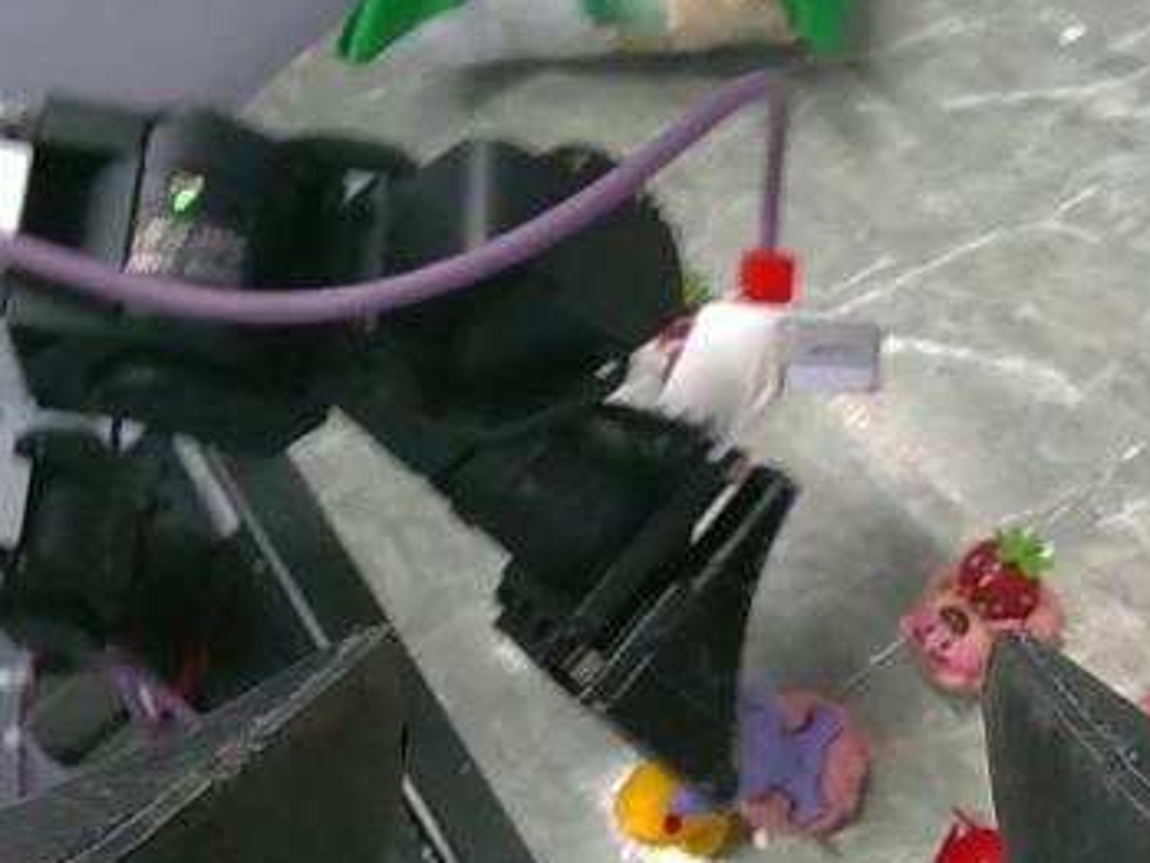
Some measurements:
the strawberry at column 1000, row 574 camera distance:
19.4 inches
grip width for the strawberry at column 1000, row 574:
1.4 inches
